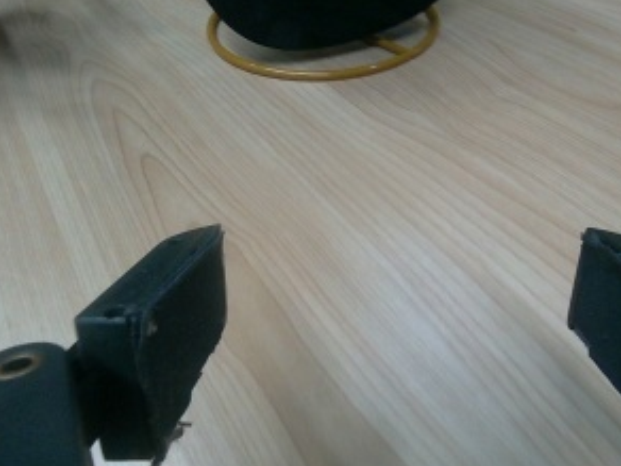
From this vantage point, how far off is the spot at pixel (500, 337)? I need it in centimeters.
Approximately 15.3 cm.
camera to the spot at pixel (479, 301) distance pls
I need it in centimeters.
Roughly 16.3 cm from the viewpoint.
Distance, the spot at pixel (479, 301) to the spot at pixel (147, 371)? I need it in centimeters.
12.7 cm
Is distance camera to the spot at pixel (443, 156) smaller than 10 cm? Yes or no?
no
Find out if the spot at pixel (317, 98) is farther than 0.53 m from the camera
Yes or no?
no
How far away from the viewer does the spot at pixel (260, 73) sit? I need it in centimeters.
Close to 28.0 cm.
